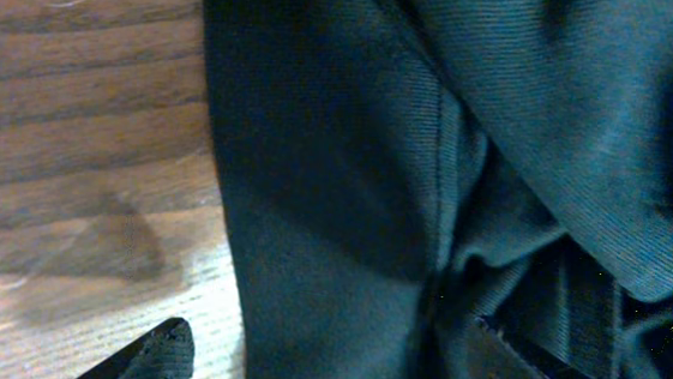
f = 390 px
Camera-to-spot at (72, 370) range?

10.7 cm, roughly.

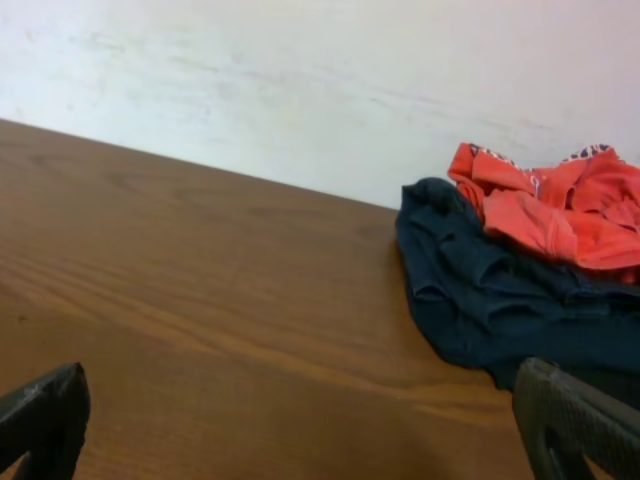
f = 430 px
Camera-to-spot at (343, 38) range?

53.0 cm, roughly.

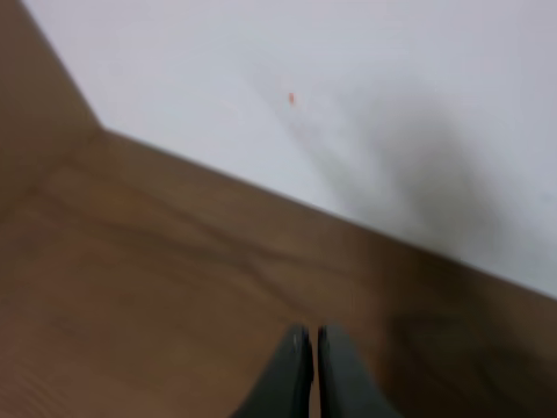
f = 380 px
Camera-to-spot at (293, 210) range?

48.4 cm, roughly.

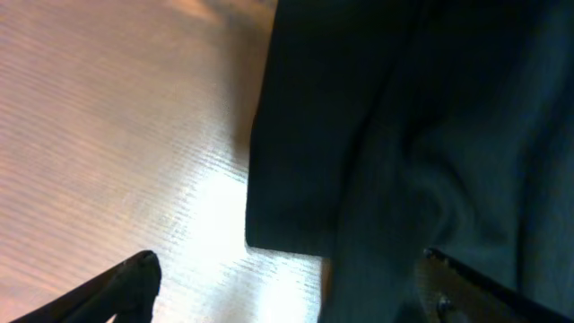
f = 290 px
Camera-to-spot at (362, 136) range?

14.0 cm, roughly.

